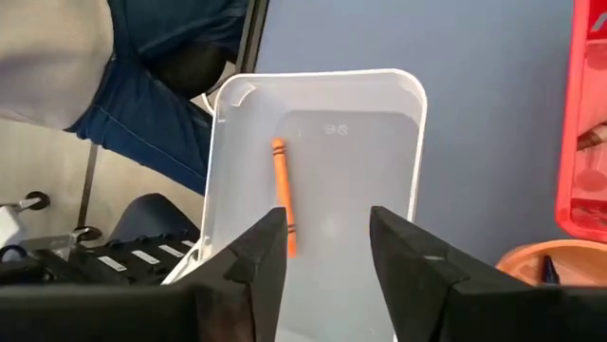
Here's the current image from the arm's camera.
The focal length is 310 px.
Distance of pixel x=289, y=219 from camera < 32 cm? Yep.
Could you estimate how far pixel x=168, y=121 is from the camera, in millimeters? 637 mm.
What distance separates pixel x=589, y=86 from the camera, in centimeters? 16.0 cm.
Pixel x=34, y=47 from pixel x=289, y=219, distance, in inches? 21.8 in.
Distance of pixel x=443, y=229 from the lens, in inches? 7.6 in.
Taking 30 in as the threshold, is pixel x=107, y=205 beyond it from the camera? Yep.
